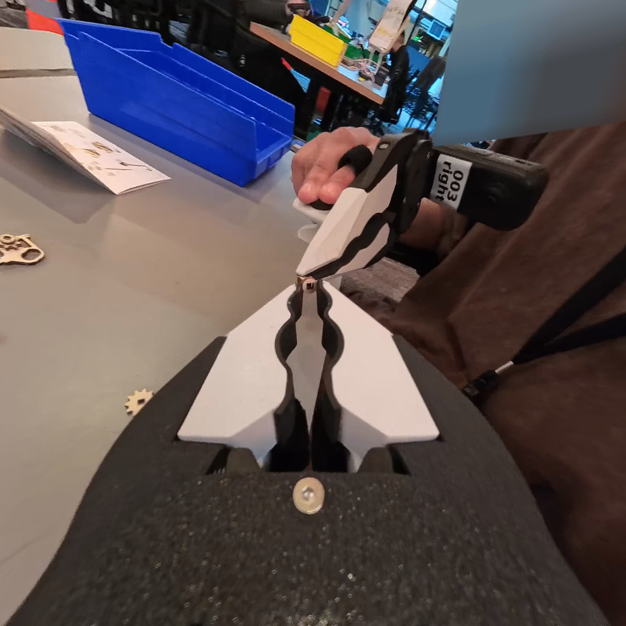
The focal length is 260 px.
> How far is the flat wooden sub-assembly @ 18,250 from me, looking through this camera? No need to be exact. Use a full sentence.
The flat wooden sub-assembly @ 18,250 appears at a camera distance of 0.22 metres.
> From the camera, how far is the grey table @ 142,271? No need to be exact. Use a full sentence.
The distance from the camera to the grey table @ 142,271 comes out to 0.27 metres.
> Range to the spot at pixel 361,298? No need to be exact. Use a full sentence.
Along the camera's viewing axis, the spot at pixel 361,298 is 0.43 metres out.
> Tell me how far into the scene the blue bin @ 176,98 sits, measured from the camera. No need to be exact. Use a full sentence.
The blue bin @ 176,98 lies at roughly 0.37 metres from the camera.
> How distant is the grey table @ 142,271 from the folded instruction leaflet @ 95,156? No need to be exact. Use a full sentence.
As the crow flies, the folded instruction leaflet @ 95,156 to the grey table @ 142,271 is 0.22 metres.
